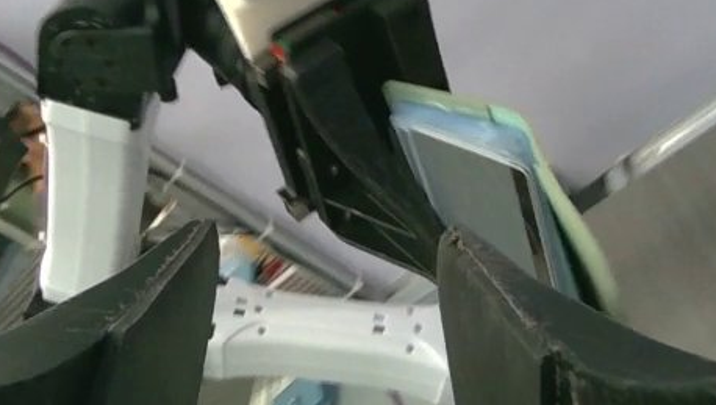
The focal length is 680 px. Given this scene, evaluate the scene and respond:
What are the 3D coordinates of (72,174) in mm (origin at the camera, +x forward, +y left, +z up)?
(388, 166, 17)

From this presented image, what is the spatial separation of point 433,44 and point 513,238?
3.38 inches

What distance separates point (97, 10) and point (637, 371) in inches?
12.36

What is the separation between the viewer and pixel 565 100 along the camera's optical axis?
29.15 inches

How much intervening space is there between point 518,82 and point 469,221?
0.513 m

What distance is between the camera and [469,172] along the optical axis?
23.3 cm

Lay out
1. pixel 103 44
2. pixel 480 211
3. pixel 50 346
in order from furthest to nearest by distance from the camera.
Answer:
pixel 103 44
pixel 480 211
pixel 50 346

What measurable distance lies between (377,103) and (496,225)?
7.4 centimetres

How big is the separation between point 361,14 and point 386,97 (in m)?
0.034

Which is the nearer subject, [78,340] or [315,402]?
[78,340]

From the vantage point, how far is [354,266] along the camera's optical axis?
2.985ft

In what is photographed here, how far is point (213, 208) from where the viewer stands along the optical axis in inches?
32.34

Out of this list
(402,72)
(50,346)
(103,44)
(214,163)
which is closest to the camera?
(50,346)

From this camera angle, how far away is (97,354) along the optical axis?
0.077 metres

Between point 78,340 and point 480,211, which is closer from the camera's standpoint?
point 78,340

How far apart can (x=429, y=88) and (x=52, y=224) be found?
279mm

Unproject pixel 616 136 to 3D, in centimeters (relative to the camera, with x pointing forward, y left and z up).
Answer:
(76.9, -29.2, 7.5)

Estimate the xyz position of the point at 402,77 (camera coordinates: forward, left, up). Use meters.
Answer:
(0.266, -0.018, 0.050)

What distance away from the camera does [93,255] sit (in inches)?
16.87

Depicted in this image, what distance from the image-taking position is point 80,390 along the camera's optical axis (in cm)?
7.0

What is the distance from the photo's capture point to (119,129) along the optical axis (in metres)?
0.367

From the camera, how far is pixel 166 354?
0.103m
